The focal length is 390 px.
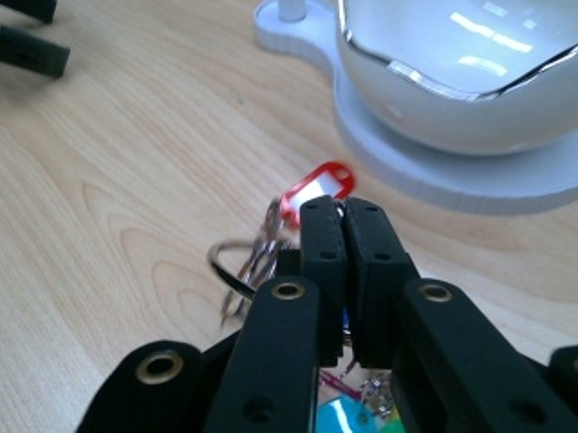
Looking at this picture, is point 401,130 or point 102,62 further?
point 102,62

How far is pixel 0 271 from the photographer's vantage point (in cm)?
20.4

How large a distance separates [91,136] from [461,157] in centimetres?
22.3

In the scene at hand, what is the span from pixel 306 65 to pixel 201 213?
136 millimetres

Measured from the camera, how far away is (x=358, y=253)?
0.273ft

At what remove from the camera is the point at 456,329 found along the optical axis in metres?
0.062

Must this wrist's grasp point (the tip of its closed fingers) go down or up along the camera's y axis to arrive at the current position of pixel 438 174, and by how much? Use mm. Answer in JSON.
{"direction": "up", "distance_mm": 28}

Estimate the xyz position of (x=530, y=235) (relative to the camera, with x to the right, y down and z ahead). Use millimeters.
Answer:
(117, 9, 185)

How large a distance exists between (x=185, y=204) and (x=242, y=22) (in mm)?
179

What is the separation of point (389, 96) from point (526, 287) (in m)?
0.105

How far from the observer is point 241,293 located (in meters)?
0.184

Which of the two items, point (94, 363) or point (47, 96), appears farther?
point (47, 96)

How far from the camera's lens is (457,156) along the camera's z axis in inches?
7.80

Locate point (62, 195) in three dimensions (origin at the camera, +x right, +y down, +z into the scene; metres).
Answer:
(-0.129, -0.012, 0.228)

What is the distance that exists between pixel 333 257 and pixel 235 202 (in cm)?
13.6

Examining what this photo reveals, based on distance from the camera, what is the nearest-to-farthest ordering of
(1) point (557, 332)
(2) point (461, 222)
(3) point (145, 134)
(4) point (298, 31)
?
(1) point (557, 332), (2) point (461, 222), (3) point (145, 134), (4) point (298, 31)

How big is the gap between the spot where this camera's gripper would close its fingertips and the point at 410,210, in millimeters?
101

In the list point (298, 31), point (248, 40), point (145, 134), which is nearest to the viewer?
point (145, 134)

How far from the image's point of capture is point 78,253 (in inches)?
8.07

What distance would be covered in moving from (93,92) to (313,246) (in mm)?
257

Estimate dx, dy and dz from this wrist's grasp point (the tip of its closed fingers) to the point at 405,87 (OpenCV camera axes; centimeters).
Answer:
(3.3, -5.8, 4.2)

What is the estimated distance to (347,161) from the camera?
222 mm

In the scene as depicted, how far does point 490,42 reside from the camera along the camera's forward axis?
209 millimetres

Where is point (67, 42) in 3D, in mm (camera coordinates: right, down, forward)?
(-177, -140, 320)

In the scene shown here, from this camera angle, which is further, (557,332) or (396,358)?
(557,332)

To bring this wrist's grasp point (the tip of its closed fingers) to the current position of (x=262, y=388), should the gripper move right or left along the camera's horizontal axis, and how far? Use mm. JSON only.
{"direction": "left", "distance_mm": 17}

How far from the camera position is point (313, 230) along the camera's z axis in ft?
0.309
